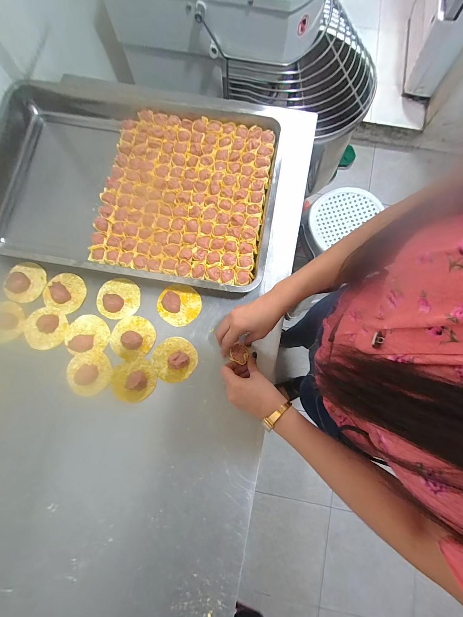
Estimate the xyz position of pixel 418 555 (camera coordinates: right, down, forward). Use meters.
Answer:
(0.190, 0.253, 0.224)

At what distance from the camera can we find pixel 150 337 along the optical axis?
490 millimetres

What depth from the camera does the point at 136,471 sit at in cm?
41.3

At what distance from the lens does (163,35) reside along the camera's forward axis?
73.8 centimetres

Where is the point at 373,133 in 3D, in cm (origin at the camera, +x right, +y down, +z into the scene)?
(80.0, -95.4, 154.6)

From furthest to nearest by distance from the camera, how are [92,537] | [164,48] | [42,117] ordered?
[164,48] → [42,117] → [92,537]

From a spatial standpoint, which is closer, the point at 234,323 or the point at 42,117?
the point at 234,323

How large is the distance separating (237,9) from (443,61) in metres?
1.32

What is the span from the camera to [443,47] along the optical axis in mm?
1304

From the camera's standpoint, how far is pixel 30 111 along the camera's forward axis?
0.63 m

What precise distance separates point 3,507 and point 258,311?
544 mm

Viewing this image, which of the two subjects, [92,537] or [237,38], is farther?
[237,38]

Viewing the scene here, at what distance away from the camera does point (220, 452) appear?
0.42 m

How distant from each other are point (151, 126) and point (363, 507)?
765mm

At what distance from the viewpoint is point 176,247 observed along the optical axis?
51.1cm

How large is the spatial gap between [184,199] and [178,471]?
516mm

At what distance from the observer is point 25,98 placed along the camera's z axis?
2.025 ft

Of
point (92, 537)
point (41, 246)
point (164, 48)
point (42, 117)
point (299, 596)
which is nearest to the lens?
point (92, 537)

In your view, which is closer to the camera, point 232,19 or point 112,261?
point 112,261

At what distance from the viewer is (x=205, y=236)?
0.52m

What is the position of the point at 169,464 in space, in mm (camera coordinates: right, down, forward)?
(-110, 280, 421)

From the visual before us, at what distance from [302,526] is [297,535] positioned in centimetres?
4.3

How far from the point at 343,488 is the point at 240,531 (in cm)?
21.4
